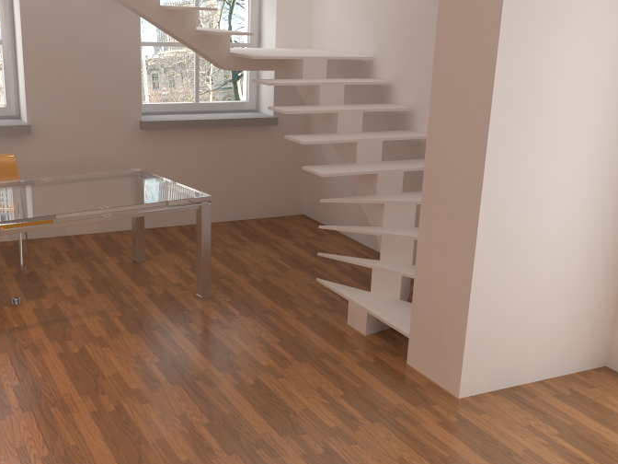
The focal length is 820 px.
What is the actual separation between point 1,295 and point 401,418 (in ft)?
10.1

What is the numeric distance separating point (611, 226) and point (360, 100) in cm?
303

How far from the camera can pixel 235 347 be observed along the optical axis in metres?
5.01

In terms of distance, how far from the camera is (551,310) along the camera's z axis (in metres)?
4.64

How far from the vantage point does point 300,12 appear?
7.76 metres

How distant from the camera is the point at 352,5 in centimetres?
719

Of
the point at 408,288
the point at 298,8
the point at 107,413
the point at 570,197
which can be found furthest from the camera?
the point at 298,8

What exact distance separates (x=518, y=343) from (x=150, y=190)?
2733 millimetres

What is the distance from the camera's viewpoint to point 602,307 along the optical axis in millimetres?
4845

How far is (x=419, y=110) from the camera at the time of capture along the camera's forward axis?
6.46 metres

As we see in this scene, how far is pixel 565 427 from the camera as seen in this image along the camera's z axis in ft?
13.8

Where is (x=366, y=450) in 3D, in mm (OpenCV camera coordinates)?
(277, 1053, 3894)

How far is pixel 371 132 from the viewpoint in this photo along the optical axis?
6.40 meters

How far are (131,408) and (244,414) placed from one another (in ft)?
1.93

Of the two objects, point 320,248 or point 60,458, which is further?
point 320,248

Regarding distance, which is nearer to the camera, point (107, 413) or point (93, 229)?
point (107, 413)

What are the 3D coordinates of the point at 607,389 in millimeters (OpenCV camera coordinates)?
(1705, 903, 4677)

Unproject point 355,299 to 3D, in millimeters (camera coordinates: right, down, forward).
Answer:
(307, 450, 5407)

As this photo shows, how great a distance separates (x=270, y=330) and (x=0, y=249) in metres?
2.80

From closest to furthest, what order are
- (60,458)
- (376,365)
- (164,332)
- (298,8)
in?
(60,458) < (376,365) < (164,332) < (298,8)

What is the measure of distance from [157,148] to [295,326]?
2.78 meters

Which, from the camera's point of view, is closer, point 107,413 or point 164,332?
point 107,413

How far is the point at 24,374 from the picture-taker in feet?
14.8
